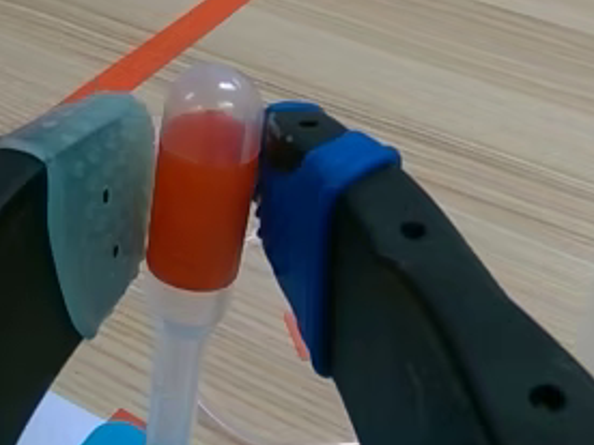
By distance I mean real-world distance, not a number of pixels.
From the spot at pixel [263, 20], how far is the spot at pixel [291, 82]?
5.7 cm.
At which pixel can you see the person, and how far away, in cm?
Not in the image.
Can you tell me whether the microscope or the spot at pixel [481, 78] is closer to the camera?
Not in frame.
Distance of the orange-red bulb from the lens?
10.4 cm.
